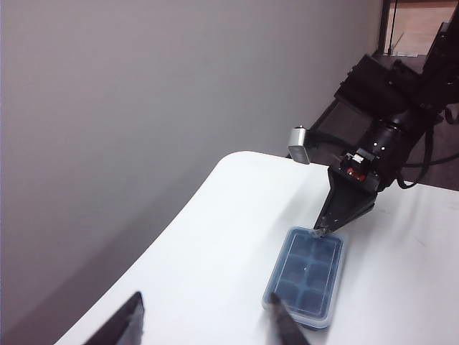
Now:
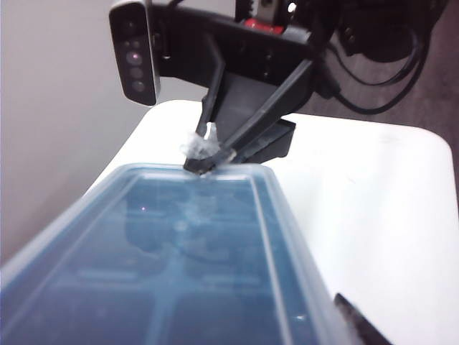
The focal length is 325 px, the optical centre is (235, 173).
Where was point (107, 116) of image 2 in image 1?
[175, 157]
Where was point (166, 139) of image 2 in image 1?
[238, 183]
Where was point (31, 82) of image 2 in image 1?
[120, 124]
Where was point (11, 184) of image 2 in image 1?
[89, 211]
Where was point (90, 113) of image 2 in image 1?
[161, 153]
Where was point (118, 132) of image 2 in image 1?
[182, 172]
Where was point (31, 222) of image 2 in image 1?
[99, 248]
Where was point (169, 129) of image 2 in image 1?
[240, 174]
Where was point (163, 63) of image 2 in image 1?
moved
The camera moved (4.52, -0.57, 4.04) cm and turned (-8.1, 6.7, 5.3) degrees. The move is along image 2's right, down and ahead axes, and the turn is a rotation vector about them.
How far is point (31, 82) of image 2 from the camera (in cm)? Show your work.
In image 1: (120, 124)
Lens distortion: small
Corrected for the turn = (120, 124) rotated by (8.1, -6.7, -5.3) degrees = (64, 86)
Parallax in x = 64 - 31 = 33 px
Pixels from centre = 64 - 235 = -171 px
Depth = (focal length * move right - pixels from centre * move ahead) / parallax = (325 * 4.52 - (-171) * 4.04) / 33 = (1469 - (-690.84)) / 33 = 2159.84 / 33 = 65.4 cm
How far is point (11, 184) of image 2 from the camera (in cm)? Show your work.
In image 1: (89, 211)
Lens distortion: small
Corrected for the turn = (89, 211) rotated by (8.1, -6.7, -5.3) degrees = (45, 182)
Parallax in x = 45 - 11 = 34 px
Pixels from centre = 45 - 235 = -190 px
Depth = (focal length * move right - pixels from centre * move ahead) / parallax = (325 * 4.52 - (-190) * 4.04) / 34 = (1469 - (-767.6)) / 34 = 2236.6 / 34 = 65.8 cm
